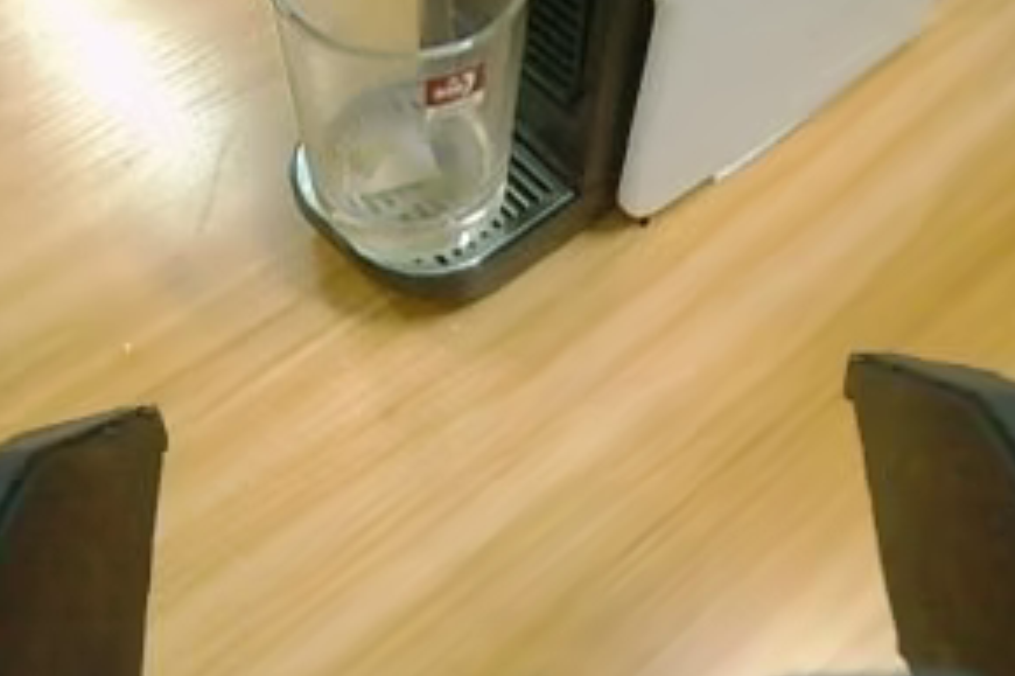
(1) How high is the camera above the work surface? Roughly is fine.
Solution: It's 296 mm up.
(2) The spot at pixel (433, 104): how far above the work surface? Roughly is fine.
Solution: It's 91 mm up.
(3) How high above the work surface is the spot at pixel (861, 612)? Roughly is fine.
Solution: Its height is 0 mm.
